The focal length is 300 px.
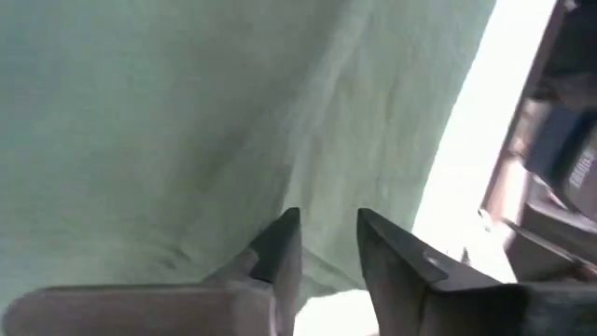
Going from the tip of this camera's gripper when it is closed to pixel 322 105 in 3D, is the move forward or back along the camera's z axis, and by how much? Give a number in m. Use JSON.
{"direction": "forward", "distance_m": 0.045}

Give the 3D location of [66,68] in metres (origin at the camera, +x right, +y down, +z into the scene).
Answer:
(-0.082, -0.036, 0.105)

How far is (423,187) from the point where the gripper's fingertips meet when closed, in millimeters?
139

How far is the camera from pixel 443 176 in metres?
0.230

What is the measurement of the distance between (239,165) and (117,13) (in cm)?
7.5

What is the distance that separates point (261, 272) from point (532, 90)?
0.267 metres

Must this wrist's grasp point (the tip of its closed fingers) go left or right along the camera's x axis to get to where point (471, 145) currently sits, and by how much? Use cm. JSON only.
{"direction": "right", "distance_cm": 12.0}

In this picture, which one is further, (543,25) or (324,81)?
(543,25)

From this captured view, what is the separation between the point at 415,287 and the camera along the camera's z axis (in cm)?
6.2

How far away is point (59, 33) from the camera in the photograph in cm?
10.0

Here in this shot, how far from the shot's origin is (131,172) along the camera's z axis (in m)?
0.126

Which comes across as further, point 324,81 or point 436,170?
point 436,170

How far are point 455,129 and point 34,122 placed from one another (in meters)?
0.233

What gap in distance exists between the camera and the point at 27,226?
0.115 m

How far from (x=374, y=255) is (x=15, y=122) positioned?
12.9 cm

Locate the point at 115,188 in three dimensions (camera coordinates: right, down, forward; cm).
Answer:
(-7.8, 0.7, 12.5)

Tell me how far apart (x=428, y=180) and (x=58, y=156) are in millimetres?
217

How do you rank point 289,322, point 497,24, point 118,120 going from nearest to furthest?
1. point 289,322
2. point 118,120
3. point 497,24

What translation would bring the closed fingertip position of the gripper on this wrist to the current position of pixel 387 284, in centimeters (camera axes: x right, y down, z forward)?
(1.2, 1.0, -3.2)

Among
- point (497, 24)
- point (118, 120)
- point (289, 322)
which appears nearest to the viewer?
point (289, 322)

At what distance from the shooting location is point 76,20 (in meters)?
0.101

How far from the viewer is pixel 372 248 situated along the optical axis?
0.087 meters

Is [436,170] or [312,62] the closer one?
[312,62]

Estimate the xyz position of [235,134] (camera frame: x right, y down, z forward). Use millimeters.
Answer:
(-30, -17, 140)

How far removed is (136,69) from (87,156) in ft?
0.128

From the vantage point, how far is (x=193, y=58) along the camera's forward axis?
12.2 cm

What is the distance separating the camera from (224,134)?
0.138 m
